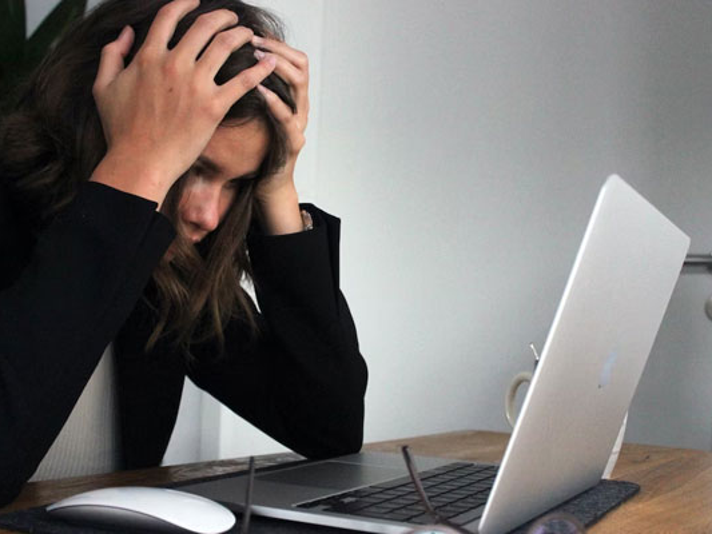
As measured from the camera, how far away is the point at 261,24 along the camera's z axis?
3.51 ft

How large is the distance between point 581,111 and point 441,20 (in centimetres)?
49

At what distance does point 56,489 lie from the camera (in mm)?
833

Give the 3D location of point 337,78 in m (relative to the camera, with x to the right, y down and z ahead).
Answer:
(-0.05, -0.55, 2.70)

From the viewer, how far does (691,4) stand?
2303mm

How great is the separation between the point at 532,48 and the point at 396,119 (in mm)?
430

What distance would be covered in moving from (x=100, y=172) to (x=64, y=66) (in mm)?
254

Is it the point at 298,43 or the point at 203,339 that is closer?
the point at 203,339

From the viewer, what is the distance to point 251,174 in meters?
1.02

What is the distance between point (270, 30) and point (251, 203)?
0.23 metres

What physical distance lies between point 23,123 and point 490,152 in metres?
1.70

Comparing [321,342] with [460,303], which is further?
[460,303]

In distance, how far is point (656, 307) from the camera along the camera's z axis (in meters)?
0.85

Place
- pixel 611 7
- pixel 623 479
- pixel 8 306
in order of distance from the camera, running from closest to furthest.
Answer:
1. pixel 8 306
2. pixel 623 479
3. pixel 611 7

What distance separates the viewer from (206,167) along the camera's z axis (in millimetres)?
965

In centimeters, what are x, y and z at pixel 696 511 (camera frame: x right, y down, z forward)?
(30, 21, 82)

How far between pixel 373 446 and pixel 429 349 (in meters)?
1.29

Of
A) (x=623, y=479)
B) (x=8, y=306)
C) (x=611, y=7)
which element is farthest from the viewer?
(x=611, y=7)

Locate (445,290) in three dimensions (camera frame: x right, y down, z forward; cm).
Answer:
(25, 6, 259)

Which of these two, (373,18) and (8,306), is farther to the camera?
(373,18)

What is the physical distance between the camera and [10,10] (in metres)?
2.28

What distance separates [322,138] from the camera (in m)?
2.70

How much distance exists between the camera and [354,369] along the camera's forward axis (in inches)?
45.5
